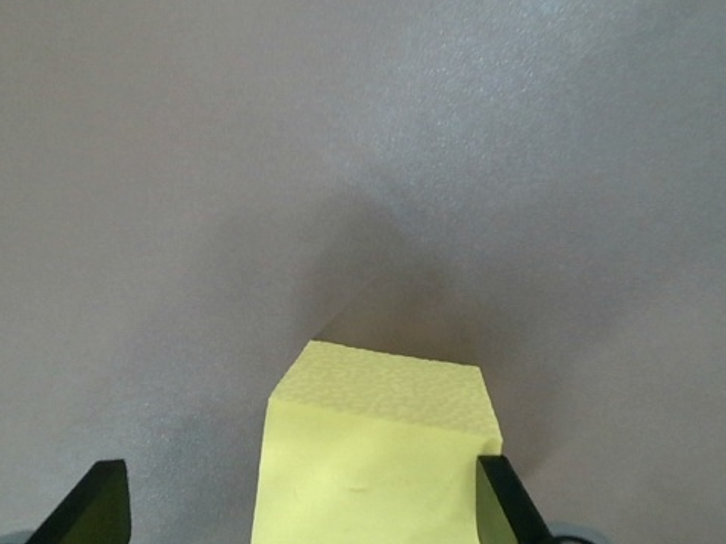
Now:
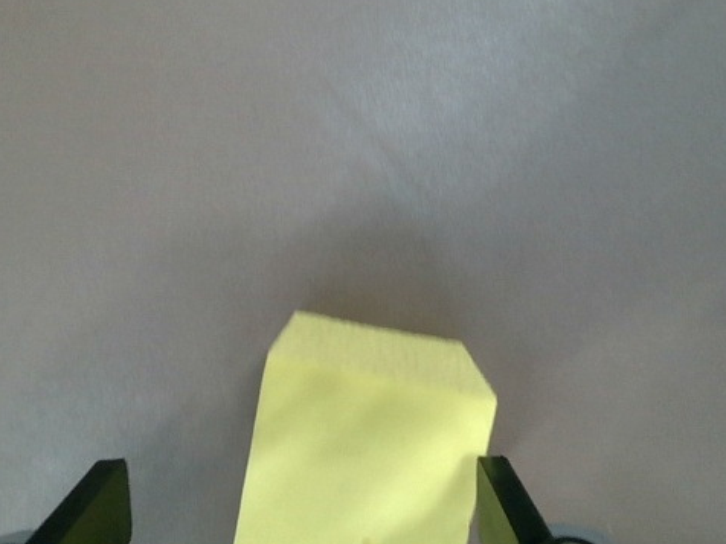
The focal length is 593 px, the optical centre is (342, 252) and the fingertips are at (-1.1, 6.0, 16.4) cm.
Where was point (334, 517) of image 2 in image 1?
out of view
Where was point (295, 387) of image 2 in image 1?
[297, 430]
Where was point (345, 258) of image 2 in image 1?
[355, 289]
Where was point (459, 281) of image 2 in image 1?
[472, 306]
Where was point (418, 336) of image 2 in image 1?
[433, 363]
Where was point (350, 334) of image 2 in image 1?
[361, 366]
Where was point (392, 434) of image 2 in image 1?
[397, 475]
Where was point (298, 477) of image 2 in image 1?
[305, 519]
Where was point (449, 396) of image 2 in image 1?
[453, 434]
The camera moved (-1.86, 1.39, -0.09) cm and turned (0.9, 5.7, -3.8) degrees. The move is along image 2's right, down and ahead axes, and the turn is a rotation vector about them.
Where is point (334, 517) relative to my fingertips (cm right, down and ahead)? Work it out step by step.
Same point in image 1: out of view, so can't triangulate
Depth by eye: about 15.5 cm
Right of the camera = (x - centre x) * depth / focal length = (334 - 342) * 15.5 / 593 = -0.2 cm
Down from the camera = (y - centre y) * depth / focal length = (517 - 252) * 15.5 / 593 = 6.9 cm
From the fingertips = (right, down, depth) - fingertips = (-0.2, 6.9, 15.5) - (-1.1, 6.0, 16.4) = (0.9, 0.9, -0.9) cm
Would closing now pinch that exact spot? yes
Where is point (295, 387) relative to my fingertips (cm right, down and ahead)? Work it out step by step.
Same point in image 1: (297, 430)
Lens distortion: small
Without the rotation = (297, 430) rotated by (-0.9, -5.7, 3.8) degrees = (224, 437)
Disparity in x = 224 - 295 = -71 px
Pixels from centre = 224 - 342 = -118 px
Depth = (focal length * move right - pixels from centre * move ahead) / disparity = (593 * (-1.86) - (-118) * (-0.09)) / (-71) = (-1102.98 - 10.62) / (-71) = -1113.6 / (-71) = 15.7 cm
Right of the camera = (x - centre x) * depth / focal length = (295 - 342) * 15.7 / 593 = -1.2 cm
Down from the camera = (y - centre y) * depth / focal length = (387 - 252) * 15.7 / 593 = 3.6 cm
From the fingertips = (right, down, depth) - fingertips = (-1.2, 3.6, 15.7) - (-1.1, 6.0, 16.4) = (-0.1, -2.4, -0.7) cm
Would closing now pinch that exact spot? no
